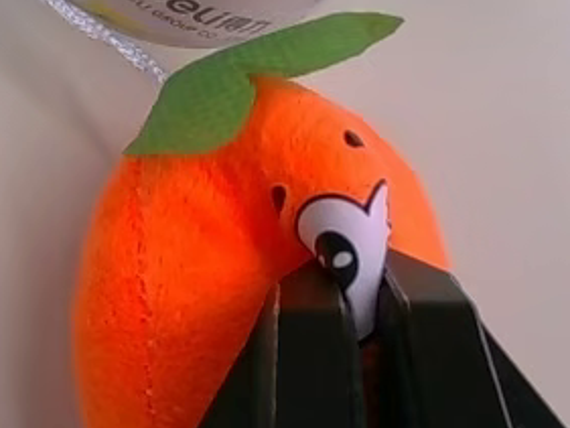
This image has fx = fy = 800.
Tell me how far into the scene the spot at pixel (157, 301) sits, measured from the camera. 9.4 centimeters
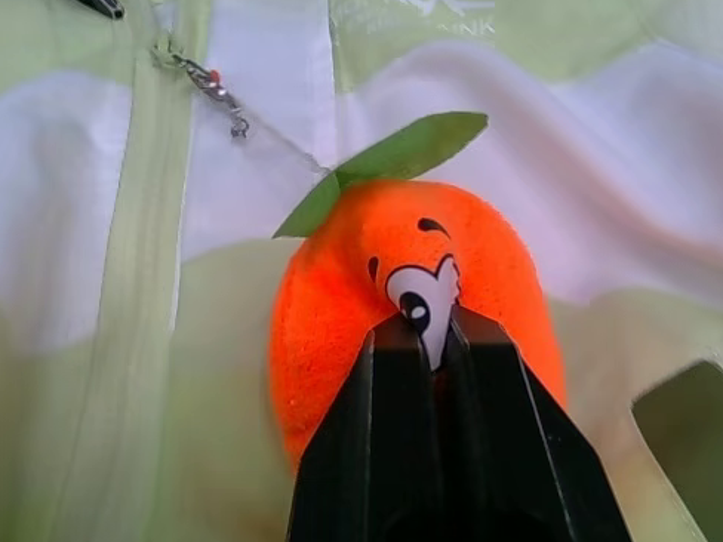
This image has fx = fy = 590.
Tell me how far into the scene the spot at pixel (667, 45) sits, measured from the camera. 18.1 centimeters
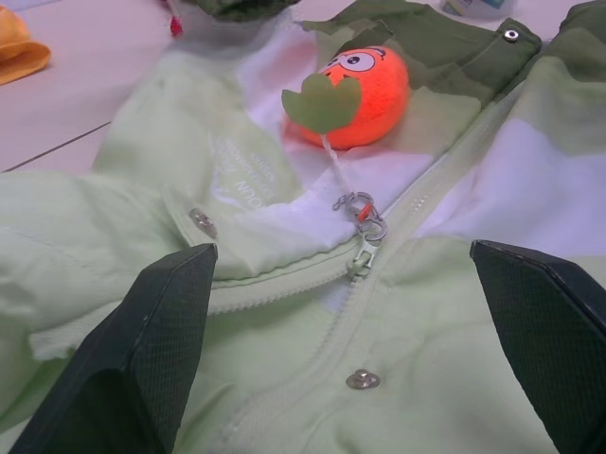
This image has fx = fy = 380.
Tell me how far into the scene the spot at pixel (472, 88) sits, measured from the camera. 24.5 centimeters
